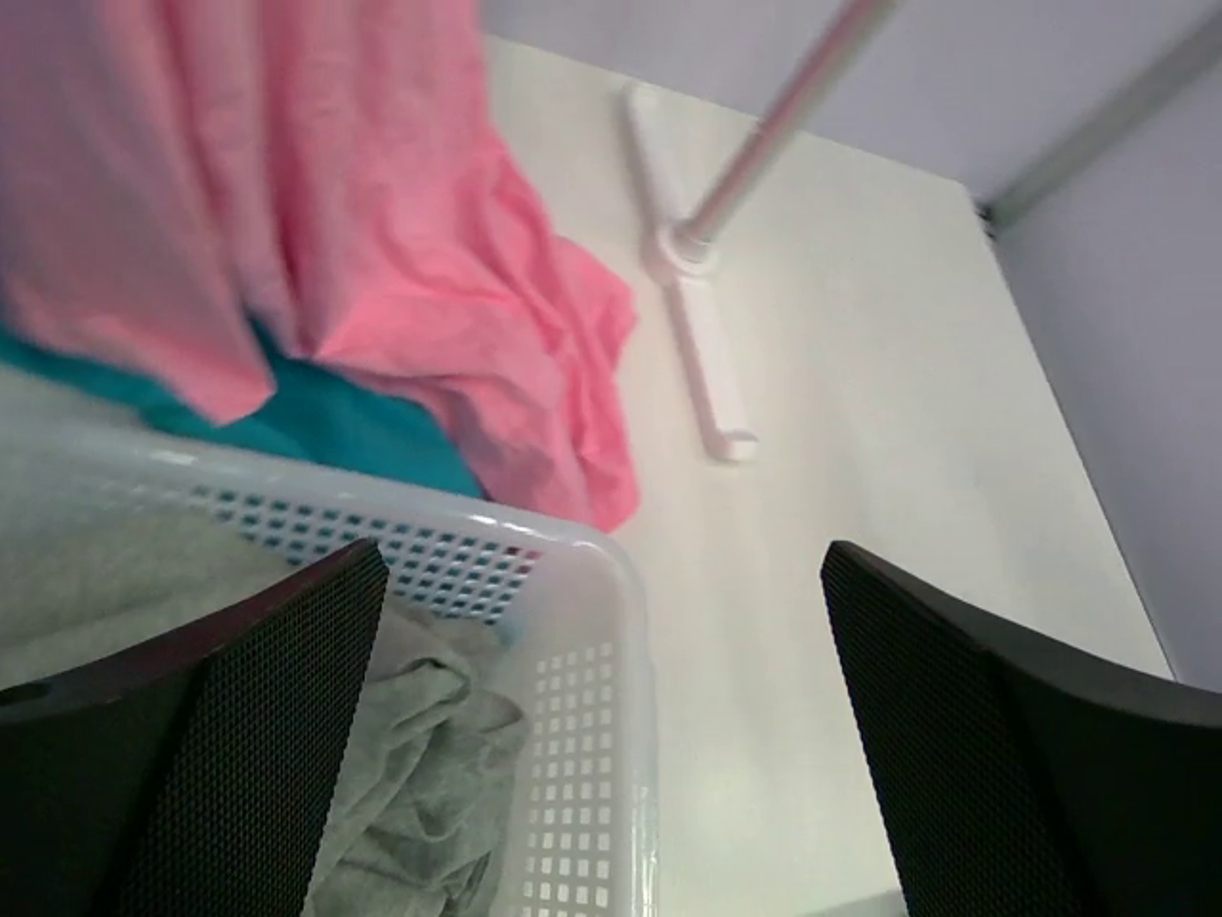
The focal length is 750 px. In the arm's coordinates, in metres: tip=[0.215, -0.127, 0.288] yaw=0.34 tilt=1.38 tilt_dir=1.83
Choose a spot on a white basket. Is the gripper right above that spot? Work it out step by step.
White basket: at (548, 581)
Going straight down, the gripper lands at: (423, 703)
Gap right in the picture ~ 0.059 m
Gap up in the picture ~ 0.067 m
Picture right, in the arm's axes = (cos(yaw), sin(yaw)) = (cos(0.34), sin(0.34)) = (0.943, 0.333)
Picture up, in the arm's axes = (-sin(yaw), cos(yaw)) = (-0.333, 0.943)
Move = gap right * picture right + gap up * picture up = 0.059 * (0.943, 0.333) + 0.067 * (-0.333, 0.943) = (0.033, 0.083) m
Target = tip + move = (0.215, -0.127) + (0.033, 0.083) = (0.248, -0.044) m
Distance to move = sqrt(0.033**2 + 0.083**2) = 0.089 m
Lined up (within 0.02 m)? 0.089 >= 0.02, so no
